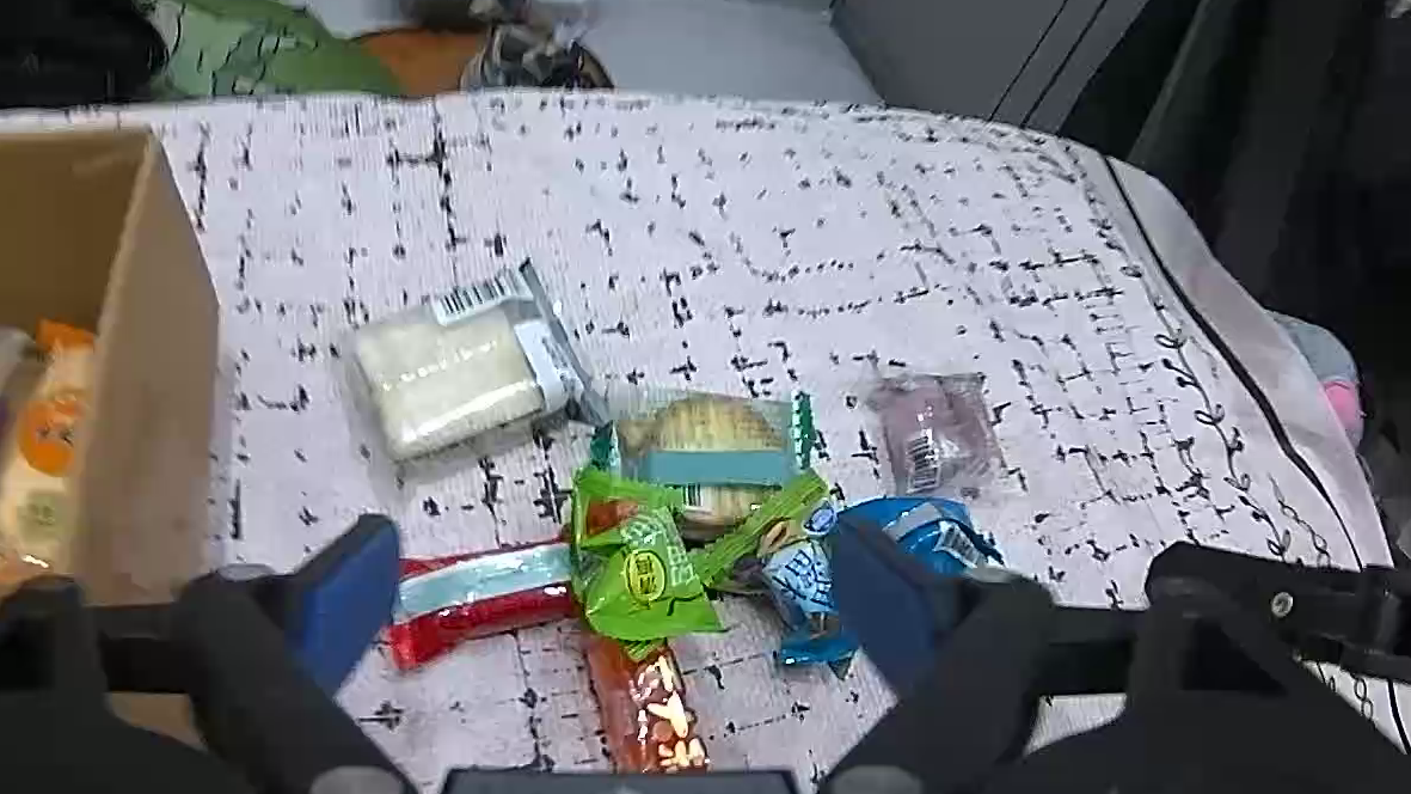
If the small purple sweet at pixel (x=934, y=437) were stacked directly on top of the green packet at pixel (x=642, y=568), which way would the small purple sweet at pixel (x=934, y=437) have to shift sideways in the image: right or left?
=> left
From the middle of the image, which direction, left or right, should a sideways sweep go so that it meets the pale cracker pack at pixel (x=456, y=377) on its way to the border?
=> left
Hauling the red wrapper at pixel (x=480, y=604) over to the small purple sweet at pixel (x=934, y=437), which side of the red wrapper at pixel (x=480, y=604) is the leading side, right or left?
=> right
